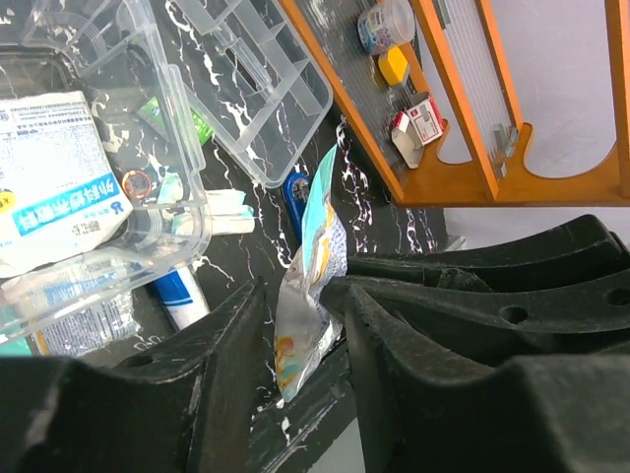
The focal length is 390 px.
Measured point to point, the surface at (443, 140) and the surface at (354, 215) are 214 mm apart.
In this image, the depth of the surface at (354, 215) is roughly 536 mm.
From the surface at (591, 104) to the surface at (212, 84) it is 543 mm.
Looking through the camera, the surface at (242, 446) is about 104 mm away.
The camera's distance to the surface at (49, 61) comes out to 276 mm.
